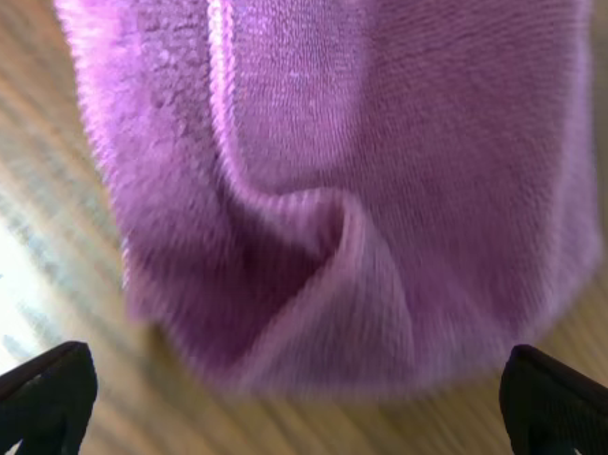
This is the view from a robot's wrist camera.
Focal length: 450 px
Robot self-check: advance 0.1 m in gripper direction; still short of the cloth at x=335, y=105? no
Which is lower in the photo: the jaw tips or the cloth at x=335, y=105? the jaw tips
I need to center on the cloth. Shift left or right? right
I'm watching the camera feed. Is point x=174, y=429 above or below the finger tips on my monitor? below
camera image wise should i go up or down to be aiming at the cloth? up
